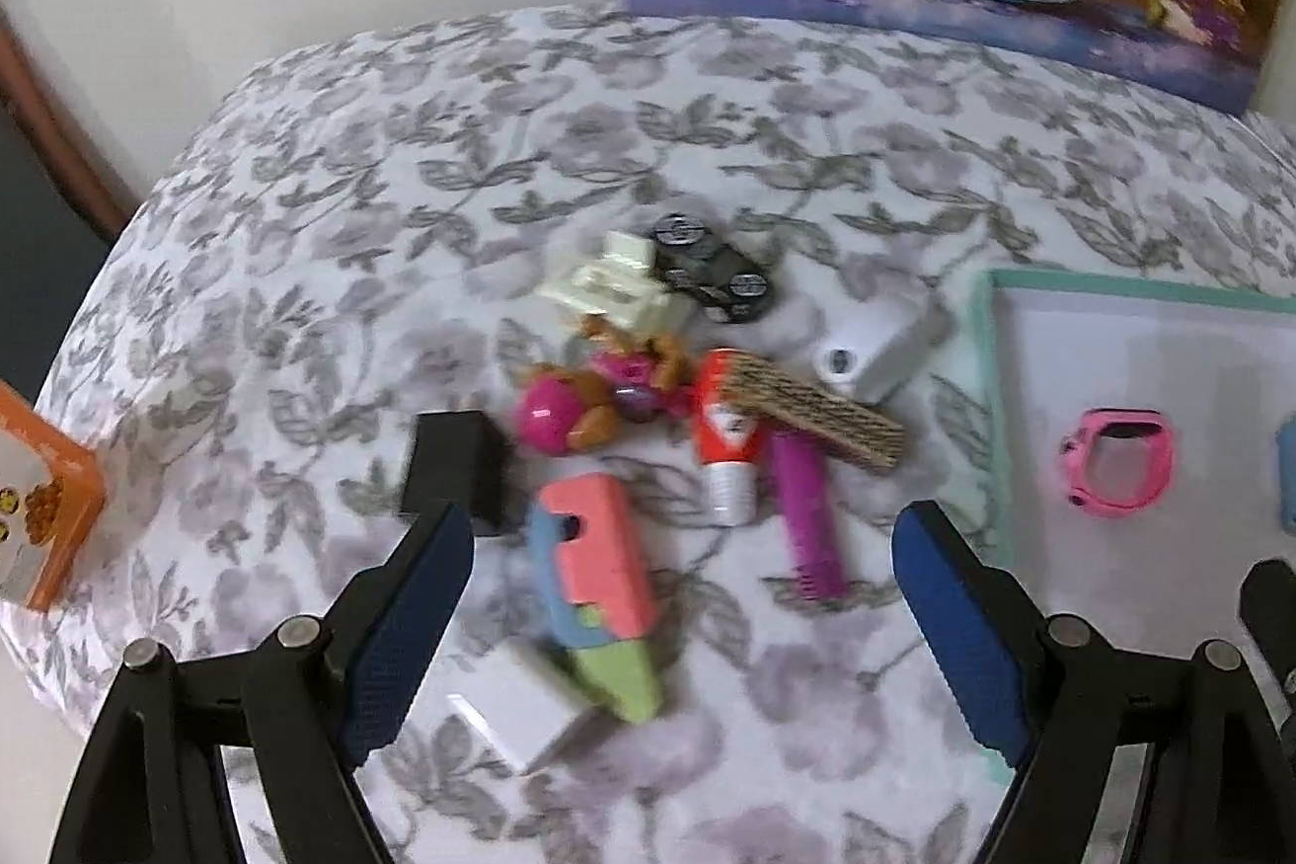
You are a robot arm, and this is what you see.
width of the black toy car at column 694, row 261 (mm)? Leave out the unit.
32
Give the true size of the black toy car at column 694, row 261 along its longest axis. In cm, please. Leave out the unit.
6.9
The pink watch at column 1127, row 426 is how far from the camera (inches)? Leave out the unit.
8.8
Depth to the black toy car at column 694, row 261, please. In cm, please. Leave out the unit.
29.1
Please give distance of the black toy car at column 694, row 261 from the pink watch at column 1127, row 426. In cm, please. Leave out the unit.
22.6
